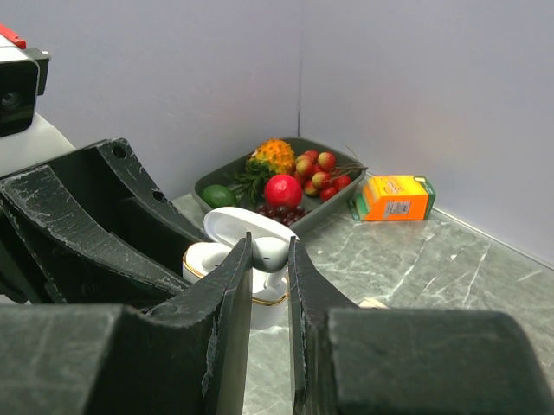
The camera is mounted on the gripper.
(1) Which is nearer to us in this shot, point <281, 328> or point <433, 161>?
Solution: point <281, 328>
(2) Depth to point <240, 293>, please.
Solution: Close to 10.4 cm.
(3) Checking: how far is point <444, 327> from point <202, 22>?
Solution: Around 74.8 cm.
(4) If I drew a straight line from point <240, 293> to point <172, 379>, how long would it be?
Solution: They're about 4.8 cm apart.
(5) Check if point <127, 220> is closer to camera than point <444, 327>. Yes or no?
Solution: No.
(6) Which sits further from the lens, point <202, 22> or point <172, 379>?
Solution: Point <202, 22> lies farther out.
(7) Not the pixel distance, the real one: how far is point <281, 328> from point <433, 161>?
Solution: I get 48.4 cm.
